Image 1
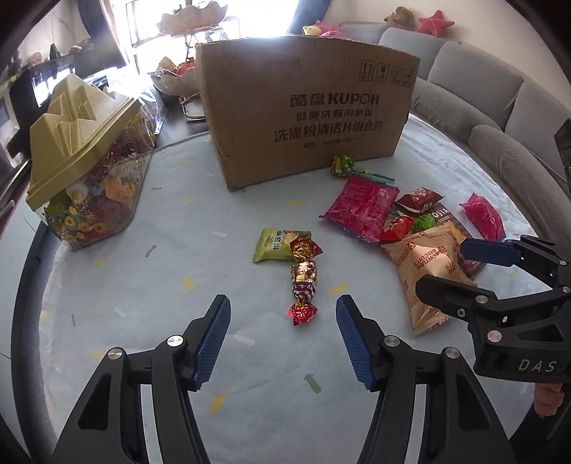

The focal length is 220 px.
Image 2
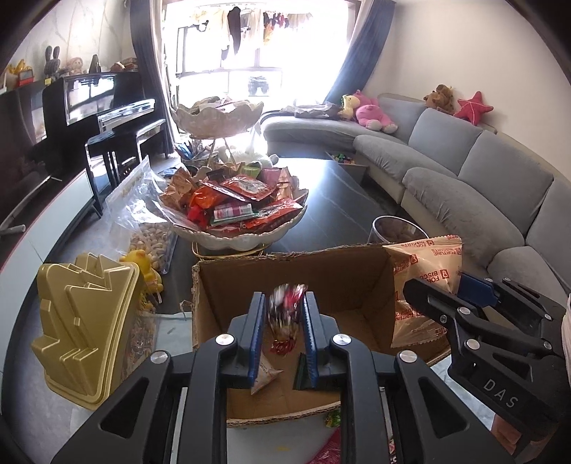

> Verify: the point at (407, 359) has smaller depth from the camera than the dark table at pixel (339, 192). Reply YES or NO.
YES.
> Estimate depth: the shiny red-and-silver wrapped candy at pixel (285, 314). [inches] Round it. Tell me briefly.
Roughly 4 inches from the viewpoint.
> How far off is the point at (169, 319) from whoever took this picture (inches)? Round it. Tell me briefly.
About 12 inches.
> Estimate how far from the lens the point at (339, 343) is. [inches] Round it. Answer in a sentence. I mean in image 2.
The depth is 3 inches.
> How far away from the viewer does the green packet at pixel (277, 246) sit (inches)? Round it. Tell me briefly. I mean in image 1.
6 inches or so.
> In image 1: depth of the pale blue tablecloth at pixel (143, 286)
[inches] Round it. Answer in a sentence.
The depth is 6 inches.
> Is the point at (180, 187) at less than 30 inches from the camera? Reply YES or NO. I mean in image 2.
YES.
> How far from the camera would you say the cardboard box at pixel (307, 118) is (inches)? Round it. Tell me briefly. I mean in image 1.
7 inches from the camera.
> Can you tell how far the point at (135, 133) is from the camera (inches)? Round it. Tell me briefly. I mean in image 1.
Estimated at 9 inches.
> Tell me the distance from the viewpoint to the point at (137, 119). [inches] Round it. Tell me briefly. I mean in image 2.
Roughly 59 inches.
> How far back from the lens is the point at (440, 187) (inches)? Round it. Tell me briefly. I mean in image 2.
Depth: 33 inches.
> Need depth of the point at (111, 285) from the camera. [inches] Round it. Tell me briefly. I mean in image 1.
Maybe 6 inches.
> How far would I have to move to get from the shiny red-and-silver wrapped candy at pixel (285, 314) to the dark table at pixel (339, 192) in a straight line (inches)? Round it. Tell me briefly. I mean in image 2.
Looks like 25 inches.
